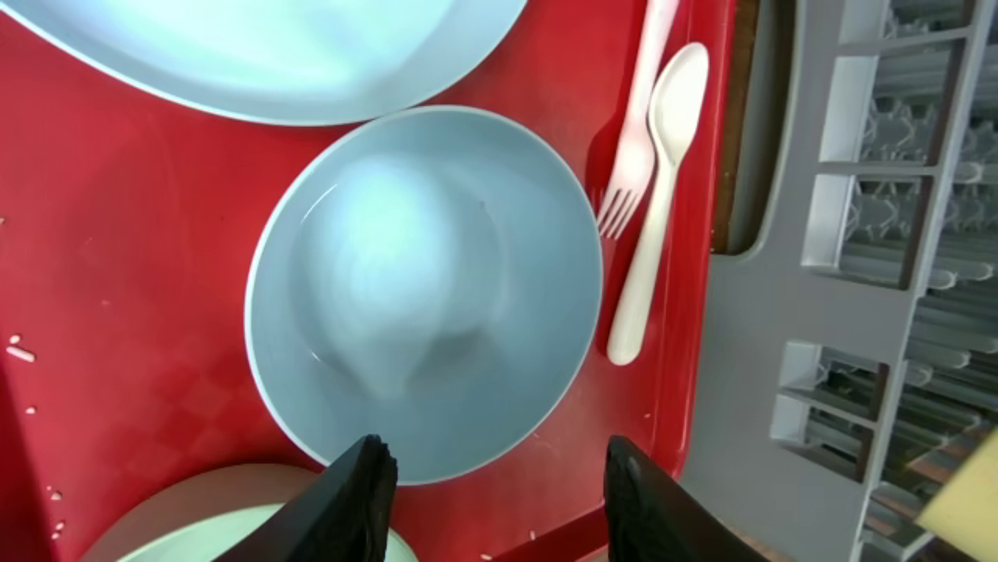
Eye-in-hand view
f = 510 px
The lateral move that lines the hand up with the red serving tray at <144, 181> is 10 centimetres to the left.
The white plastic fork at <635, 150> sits 18 centimetres from the gripper's fingertips.
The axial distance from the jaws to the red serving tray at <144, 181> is 7 centimetres.
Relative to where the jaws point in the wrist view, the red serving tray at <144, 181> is 3 centimetres up.
